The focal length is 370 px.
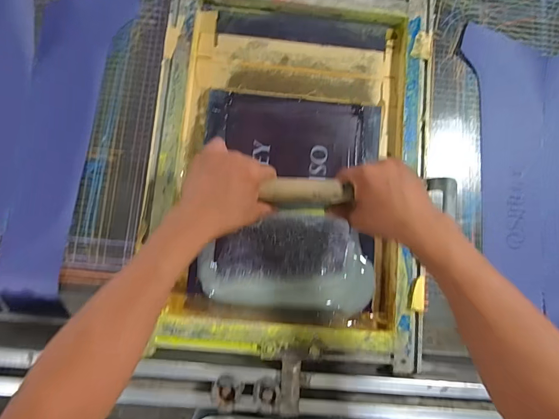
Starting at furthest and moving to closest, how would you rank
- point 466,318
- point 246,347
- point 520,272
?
point 520,272
point 246,347
point 466,318

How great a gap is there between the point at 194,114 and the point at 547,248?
57.0 centimetres

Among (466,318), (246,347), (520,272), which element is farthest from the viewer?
(520,272)

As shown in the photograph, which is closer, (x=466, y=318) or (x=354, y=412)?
(x=466, y=318)

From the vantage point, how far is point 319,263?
1.766 feet

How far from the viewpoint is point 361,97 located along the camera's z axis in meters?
0.565

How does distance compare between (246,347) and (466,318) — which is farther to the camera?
(246,347)

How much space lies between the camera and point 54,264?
0.516m

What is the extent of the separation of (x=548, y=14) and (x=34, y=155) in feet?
2.786

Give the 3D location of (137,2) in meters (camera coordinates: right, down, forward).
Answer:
(-0.222, -0.323, 0.559)

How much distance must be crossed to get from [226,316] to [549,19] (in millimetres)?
709

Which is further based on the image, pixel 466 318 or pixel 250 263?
pixel 250 263

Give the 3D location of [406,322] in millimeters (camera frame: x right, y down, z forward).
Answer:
(176, 156, 512)

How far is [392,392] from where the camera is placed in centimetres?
52.1

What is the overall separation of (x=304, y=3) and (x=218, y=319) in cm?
48.4

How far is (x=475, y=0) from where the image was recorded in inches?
23.34

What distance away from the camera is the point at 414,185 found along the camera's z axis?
0.390 m

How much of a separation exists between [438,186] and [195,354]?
1.346 feet

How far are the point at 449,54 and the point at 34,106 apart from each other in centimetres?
64.6

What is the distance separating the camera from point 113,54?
0.548 metres

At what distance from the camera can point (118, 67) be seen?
1.801 feet

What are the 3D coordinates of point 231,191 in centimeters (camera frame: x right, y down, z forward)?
(-5.0, -1.9, 37.6)

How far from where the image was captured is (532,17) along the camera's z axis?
23.63 inches
